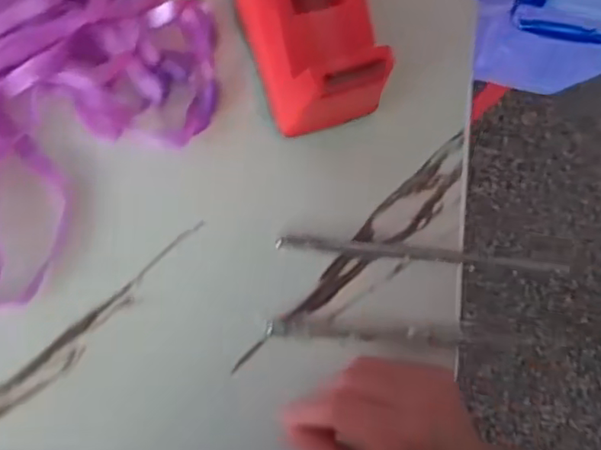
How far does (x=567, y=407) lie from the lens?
1.139 metres

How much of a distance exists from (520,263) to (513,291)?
56mm

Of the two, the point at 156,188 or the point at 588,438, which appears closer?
the point at 156,188

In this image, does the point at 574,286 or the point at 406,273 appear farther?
the point at 574,286

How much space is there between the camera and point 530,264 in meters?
1.136

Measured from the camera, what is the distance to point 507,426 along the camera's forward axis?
110.2 centimetres

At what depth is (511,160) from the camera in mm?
1149

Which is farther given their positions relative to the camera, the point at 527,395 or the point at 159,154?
the point at 527,395

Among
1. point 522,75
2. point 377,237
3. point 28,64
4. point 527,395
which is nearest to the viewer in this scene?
point 28,64

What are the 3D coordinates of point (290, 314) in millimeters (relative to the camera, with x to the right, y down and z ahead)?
(-6, 52, 339)

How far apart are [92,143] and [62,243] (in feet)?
0.189

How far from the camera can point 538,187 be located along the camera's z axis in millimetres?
1198

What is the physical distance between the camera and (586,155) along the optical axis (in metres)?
1.195

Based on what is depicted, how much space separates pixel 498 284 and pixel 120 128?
3.089ft

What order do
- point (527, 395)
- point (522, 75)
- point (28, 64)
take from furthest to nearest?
point (527, 395) → point (522, 75) → point (28, 64)

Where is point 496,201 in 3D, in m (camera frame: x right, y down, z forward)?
(0.382, -0.044, 1.163)

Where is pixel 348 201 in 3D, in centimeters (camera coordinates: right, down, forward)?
(2.8, -1.4, 35.3)

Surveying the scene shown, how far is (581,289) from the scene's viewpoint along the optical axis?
1172 millimetres

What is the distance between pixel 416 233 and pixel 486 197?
2.695ft

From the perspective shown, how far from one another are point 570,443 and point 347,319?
1005mm

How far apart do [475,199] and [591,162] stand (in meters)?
0.265

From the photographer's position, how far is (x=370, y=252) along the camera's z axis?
0.353m

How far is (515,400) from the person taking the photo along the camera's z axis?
3.664 feet
